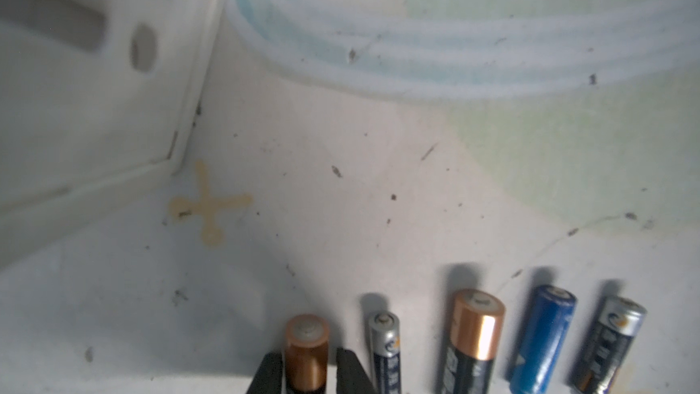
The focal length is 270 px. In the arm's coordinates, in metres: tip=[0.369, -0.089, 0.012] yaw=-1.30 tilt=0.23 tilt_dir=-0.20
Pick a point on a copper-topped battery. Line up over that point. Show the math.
Copper-topped battery: pixel (305, 345)
Where the gripper would land: (311, 349)
Error right in the picture ~ -0.003 m
Error up in the picture ~ 0.012 m
Picture right, in the arm's axes = (cos(yaw), sin(yaw)) = (cos(-1.30), sin(-1.30)) = (0.267, -0.964)
Picture up, in the arm's axes = (-sin(yaw), cos(yaw)) = (0.964, 0.267)
Move = error right * picture right + error up * picture up = -0.003 * (0.267, -0.964) + 0.012 * (0.964, 0.267) = (0.011, 0.006) m
New position = tip + move = (0.369, -0.089) + (0.011, 0.006) = (0.380, -0.083) m
Length of the move = sqrt(0.011**2 + 0.006**2) = 0.013 m
Lined up to begin with (within 0.02 m)? 0.013 < 0.02, so yes
